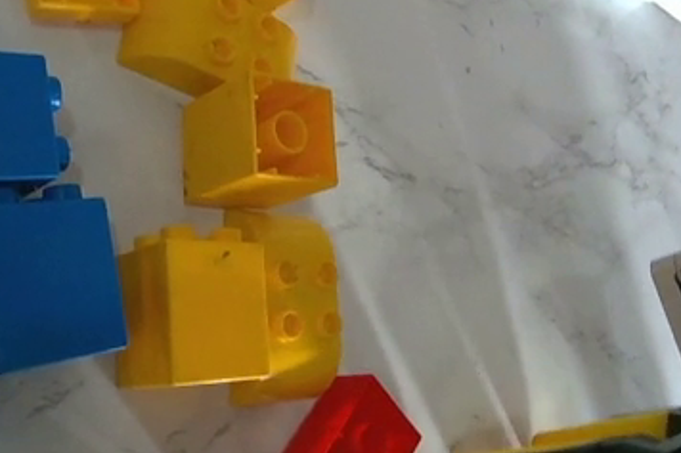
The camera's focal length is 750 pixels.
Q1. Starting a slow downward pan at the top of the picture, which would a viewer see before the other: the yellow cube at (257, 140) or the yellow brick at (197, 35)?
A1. the yellow brick

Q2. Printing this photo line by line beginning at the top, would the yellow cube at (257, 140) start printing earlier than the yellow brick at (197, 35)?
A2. no

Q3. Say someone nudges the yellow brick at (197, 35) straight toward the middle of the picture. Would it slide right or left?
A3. right

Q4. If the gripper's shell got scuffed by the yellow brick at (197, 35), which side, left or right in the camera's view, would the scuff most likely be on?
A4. left

